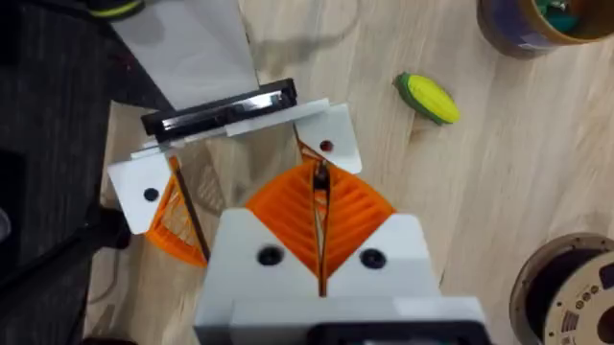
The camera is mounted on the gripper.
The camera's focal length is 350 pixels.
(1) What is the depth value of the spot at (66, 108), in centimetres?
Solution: About 117 centimeters
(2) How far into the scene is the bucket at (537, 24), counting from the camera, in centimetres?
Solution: About 36 centimeters
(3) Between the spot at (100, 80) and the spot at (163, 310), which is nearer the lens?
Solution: The spot at (163, 310)
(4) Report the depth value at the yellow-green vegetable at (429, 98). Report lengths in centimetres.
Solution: About 41 centimeters
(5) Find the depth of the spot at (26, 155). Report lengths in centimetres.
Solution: About 118 centimeters
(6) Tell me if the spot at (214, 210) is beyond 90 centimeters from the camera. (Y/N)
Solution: N
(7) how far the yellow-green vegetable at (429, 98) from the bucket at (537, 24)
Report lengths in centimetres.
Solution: About 13 centimeters
